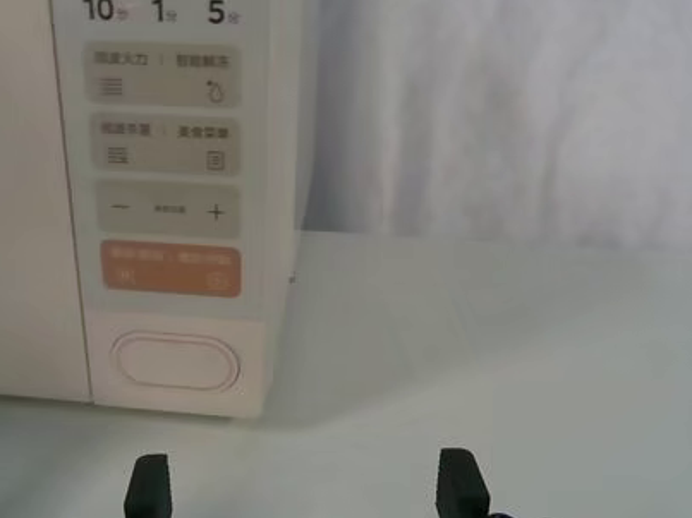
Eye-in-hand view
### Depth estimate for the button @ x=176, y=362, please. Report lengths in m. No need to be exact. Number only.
0.29

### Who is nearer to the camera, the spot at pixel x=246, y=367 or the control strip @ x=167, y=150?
control strip @ x=167, y=150

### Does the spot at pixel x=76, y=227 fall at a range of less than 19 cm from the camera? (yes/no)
No

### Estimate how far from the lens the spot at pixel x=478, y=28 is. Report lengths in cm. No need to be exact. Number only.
56

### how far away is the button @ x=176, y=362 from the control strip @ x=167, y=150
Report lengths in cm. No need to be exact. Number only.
10

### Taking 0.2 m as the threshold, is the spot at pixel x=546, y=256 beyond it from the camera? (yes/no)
Yes

